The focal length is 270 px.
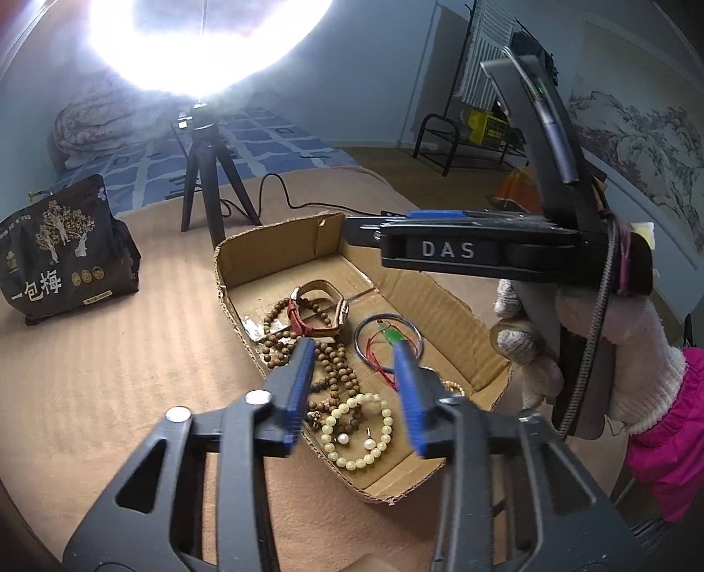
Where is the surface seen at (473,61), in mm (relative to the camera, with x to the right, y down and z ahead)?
(807, -1445, 1244)

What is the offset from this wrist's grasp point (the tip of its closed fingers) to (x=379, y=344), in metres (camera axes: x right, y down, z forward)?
(0.026, 0.032, 0.132)

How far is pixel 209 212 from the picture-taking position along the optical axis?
27.4 cm

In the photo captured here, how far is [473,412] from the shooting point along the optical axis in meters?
0.069

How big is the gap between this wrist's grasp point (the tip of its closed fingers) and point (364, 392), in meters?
0.112

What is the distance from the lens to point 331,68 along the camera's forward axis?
4.242ft

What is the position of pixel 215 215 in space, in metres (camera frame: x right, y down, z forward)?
(-0.159, -0.072, 0.280)

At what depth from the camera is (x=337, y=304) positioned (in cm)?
26.2

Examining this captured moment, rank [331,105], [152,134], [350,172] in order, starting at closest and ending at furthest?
[350,172]
[152,134]
[331,105]

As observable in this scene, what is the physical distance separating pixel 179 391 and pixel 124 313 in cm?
12.8

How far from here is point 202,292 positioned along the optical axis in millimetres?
276

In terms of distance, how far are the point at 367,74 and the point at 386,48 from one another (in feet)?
0.838

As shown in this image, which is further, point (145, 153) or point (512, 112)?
point (145, 153)

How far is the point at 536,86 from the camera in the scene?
0.219 feet

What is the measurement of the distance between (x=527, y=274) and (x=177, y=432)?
12.2 centimetres

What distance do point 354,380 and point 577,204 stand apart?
207 millimetres

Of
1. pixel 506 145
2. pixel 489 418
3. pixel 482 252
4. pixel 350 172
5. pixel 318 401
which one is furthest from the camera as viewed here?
pixel 506 145

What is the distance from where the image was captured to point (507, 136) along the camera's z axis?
1883 millimetres

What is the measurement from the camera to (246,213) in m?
0.402

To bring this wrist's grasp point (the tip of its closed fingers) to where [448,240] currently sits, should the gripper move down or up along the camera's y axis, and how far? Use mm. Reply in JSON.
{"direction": "up", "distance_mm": 48}

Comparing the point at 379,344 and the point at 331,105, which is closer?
the point at 379,344

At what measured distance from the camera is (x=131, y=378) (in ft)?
0.591

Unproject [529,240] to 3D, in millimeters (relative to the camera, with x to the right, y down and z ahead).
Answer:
(60, -13, 78)

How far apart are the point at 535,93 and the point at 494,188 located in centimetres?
207.4

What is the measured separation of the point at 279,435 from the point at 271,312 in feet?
0.663

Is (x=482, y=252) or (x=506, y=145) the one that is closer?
(x=482, y=252)

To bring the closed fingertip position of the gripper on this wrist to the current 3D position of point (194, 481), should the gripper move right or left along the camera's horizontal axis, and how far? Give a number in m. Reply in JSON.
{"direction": "left", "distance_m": 0.044}
